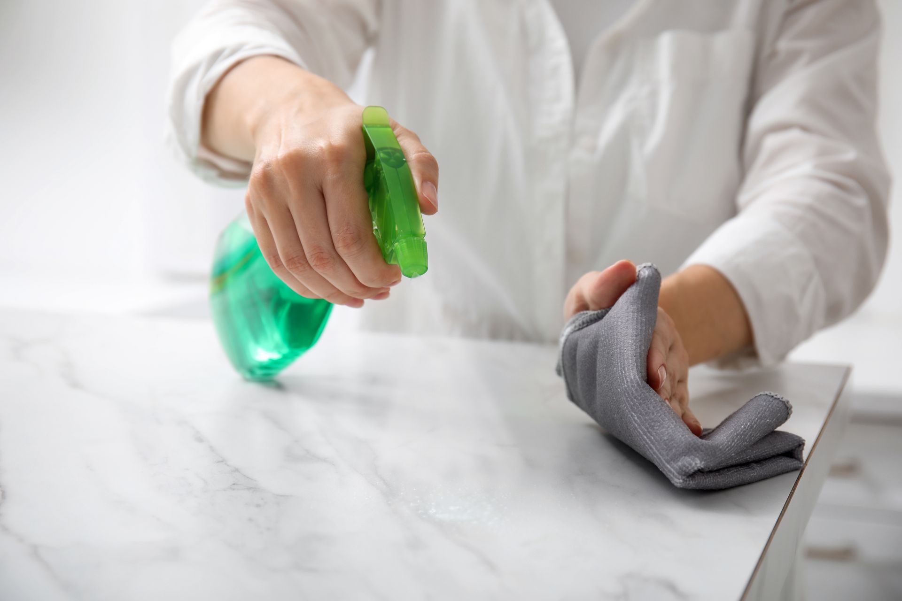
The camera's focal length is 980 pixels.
Operator: What gripper opening do I need for the folded cloth at (649, 418)? Use centimeters. Use a full sentence.
Robot: The folded cloth at (649, 418) has a width of 9.7 centimetres.
Operator: What gripper opening do I need for the green spray bottle at (281, 309)? Use centimeters. Use a full sentence.
Robot: The green spray bottle at (281, 309) has a width of 8.6 centimetres.
Operator: Range to the folded cloth at (649, 418)? Use centimeters. Use a full sentence.
Robot: Looking through the camera, the folded cloth at (649, 418) is about 53.7 centimetres away.
